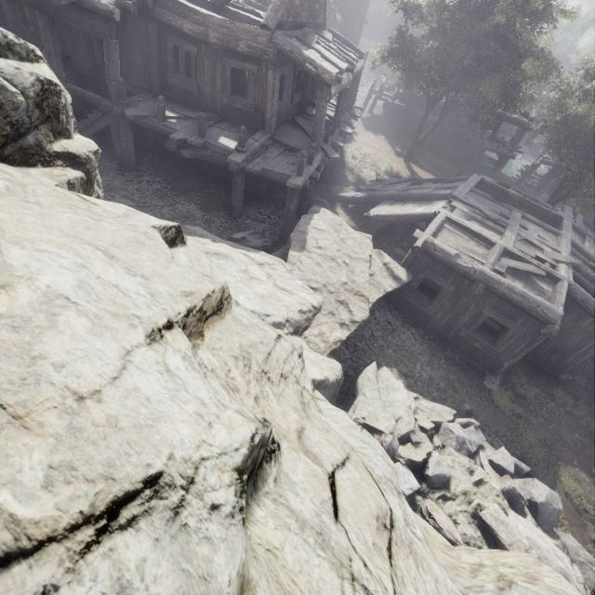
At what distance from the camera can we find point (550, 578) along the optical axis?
2.37 meters

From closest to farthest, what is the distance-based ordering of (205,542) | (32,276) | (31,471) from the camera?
1. (31,471)
2. (205,542)
3. (32,276)

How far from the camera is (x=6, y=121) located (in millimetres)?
3580

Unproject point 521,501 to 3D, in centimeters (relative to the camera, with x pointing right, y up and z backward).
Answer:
(494, -450, -657)

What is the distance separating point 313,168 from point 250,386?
10.4 metres

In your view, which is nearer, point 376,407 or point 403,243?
point 376,407

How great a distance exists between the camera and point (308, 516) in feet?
5.11

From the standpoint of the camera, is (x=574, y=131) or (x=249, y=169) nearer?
(x=249, y=169)

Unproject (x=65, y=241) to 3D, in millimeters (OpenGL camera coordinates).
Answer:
(-1645, 399, -2109)

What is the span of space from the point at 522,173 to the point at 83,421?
44.8m

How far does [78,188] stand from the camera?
15.6 ft

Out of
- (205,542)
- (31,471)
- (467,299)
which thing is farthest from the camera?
(467,299)

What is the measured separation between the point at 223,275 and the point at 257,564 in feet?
21.3

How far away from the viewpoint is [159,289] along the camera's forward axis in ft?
6.96

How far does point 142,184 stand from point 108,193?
142 centimetres

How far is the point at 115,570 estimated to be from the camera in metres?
0.84

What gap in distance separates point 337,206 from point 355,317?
9313 mm

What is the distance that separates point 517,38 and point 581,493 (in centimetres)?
2085

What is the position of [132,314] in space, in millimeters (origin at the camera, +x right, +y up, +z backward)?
(-949, -99, -1711)

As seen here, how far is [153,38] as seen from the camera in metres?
10.9

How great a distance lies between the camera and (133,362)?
1.42m

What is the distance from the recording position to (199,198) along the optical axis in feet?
40.5

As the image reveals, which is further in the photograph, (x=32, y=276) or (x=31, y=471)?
(x=32, y=276)
